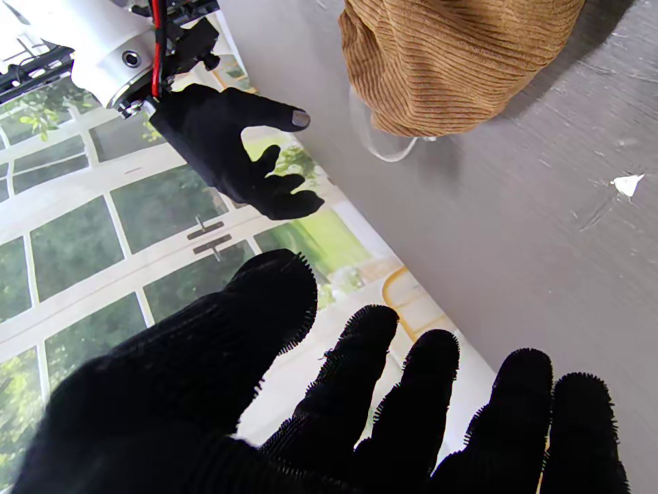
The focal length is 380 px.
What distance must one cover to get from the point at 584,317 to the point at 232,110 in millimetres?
343

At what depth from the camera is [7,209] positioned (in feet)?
2.628

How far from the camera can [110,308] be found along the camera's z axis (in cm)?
63.5

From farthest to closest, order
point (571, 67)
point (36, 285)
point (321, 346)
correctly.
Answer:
1. point (36, 285)
2. point (321, 346)
3. point (571, 67)

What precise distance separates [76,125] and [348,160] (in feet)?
2.336

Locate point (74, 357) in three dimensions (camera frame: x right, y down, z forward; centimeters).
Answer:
(-38.5, 16.9, 59.3)

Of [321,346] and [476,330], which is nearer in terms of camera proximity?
[476,330]

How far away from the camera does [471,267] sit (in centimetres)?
42.3

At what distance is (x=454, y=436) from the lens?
1.597 ft

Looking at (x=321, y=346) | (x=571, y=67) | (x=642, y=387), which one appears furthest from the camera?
(x=321, y=346)

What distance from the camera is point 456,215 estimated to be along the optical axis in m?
0.392

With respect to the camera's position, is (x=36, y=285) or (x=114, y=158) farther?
(x=114, y=158)

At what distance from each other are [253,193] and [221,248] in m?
0.350

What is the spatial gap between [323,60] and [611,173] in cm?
39.8

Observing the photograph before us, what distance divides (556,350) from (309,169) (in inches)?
22.77

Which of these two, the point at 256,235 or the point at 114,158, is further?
the point at 114,158

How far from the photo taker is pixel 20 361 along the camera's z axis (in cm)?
60.0

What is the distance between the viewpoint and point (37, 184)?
2.737ft

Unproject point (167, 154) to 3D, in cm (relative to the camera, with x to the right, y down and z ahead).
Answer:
(-34.2, -19.7, 84.0)

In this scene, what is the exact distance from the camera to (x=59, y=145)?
35.44 inches

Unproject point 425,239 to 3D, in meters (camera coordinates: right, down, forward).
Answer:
(0.132, -0.009, 0.498)

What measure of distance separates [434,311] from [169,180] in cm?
57.9

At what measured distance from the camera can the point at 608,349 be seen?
27.7 cm
